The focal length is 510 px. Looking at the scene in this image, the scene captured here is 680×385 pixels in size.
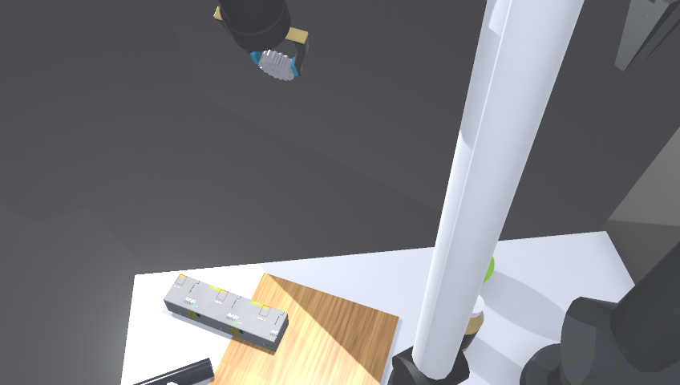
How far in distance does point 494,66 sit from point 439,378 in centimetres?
41.2

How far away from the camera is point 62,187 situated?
2032 mm

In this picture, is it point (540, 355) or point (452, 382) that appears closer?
point (452, 382)

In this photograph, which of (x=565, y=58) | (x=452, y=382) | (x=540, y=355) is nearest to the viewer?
(x=452, y=382)

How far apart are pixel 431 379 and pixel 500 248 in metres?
0.335

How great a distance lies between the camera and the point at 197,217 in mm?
1965

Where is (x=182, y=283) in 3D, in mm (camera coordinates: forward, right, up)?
(746, -229, -132)

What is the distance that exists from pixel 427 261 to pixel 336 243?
110.0cm

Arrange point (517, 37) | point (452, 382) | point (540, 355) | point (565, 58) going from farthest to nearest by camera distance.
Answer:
point (565, 58) → point (540, 355) → point (452, 382) → point (517, 37)

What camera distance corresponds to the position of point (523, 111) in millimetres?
303

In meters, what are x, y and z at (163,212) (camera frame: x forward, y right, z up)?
(1.975, -0.681, -0.076)

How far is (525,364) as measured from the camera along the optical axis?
0.722 metres

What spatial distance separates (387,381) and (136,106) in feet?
6.592

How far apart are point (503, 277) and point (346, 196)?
1264mm

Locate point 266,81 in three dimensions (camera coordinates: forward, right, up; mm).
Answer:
(2469, -353, 535)

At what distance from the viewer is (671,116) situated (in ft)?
7.928

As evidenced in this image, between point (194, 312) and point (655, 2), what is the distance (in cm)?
69.2

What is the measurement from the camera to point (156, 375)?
2.306 feet

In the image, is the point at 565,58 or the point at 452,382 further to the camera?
the point at 565,58

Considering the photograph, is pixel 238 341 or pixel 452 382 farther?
pixel 238 341

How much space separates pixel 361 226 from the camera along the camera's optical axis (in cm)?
196.7

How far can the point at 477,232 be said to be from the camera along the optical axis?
0.387 metres

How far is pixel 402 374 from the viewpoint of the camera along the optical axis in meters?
0.612
